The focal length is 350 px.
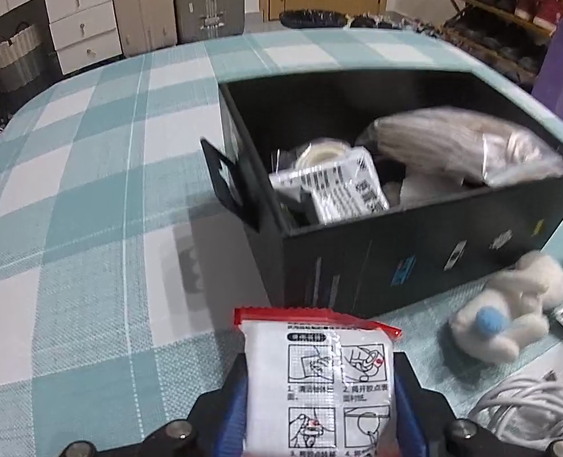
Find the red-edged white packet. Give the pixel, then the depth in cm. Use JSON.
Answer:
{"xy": [318, 395], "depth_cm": 9.5}

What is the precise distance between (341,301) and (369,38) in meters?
0.48

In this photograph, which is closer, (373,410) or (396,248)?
(373,410)

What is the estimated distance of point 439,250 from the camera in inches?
5.19

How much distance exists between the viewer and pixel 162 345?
15.1cm

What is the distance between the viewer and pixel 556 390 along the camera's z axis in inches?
3.87

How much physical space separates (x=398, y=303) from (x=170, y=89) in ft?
1.03

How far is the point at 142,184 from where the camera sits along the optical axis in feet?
0.76

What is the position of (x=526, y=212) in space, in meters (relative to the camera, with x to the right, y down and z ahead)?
(0.113, -0.011, 0.135)

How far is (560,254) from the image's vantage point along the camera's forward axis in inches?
7.24

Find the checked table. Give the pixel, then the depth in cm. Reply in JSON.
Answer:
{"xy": [56, 257], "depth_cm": 19.0}

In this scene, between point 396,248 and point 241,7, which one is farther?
point 241,7

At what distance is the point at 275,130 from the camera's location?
7.89 inches

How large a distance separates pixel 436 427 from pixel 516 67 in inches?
63.64

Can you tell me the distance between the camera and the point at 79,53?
55.77 inches

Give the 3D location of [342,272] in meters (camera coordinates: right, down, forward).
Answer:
(0.021, 0.015, 0.119)

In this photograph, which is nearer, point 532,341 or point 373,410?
point 373,410

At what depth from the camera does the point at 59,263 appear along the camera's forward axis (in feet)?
0.61

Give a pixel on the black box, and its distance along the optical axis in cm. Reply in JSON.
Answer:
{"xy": [415, 257], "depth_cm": 12.9}

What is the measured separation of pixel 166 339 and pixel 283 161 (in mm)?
117
